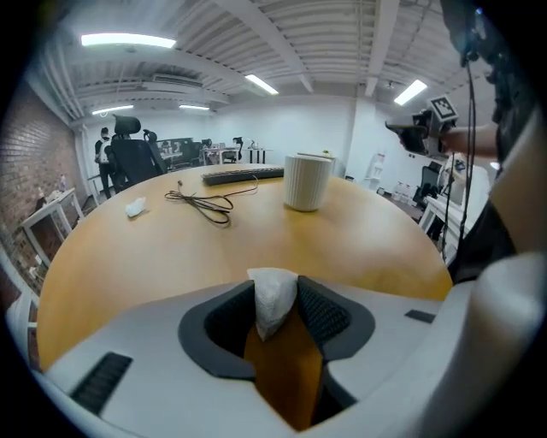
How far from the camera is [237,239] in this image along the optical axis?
171mm

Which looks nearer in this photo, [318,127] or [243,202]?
[243,202]

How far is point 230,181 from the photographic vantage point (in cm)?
38.7

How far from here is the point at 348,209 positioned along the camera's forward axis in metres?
0.28

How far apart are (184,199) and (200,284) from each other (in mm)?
237

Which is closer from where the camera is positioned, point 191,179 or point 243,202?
point 243,202

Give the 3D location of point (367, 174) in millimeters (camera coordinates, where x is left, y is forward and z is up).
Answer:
(-2437, 2869, 1149)

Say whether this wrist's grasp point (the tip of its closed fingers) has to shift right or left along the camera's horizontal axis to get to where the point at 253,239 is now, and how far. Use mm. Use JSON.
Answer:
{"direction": "left", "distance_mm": 36}

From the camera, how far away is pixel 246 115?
12.158 feet

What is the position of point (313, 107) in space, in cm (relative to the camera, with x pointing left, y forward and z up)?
(-108.5, 286.3, 307.6)

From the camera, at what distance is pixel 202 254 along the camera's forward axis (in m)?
0.14

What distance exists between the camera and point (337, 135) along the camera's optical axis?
116.69 inches

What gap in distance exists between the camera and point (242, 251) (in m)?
0.15

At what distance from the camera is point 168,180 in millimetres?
412

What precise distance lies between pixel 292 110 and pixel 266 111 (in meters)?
0.88

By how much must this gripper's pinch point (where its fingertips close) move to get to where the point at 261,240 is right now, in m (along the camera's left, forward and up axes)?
(0.025, 0.063, 0.022)

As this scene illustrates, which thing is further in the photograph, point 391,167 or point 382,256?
point 391,167

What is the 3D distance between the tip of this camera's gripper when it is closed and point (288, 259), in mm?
39

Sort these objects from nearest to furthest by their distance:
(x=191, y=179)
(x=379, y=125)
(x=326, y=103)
(x=191, y=179) < (x=379, y=125) < (x=326, y=103)

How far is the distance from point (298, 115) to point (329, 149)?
132.9cm

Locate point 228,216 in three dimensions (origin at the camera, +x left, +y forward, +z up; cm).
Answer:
(8.1, 22.1, 0.3)

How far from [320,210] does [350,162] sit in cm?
359.6

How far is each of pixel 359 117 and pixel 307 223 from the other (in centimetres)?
390.2

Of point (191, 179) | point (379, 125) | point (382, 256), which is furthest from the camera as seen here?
point (379, 125)

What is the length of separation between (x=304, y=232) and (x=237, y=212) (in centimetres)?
12.5

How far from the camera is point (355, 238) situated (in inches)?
7.41

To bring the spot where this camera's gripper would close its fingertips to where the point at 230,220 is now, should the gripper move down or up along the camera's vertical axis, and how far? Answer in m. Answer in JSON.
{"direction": "up", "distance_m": 0.049}
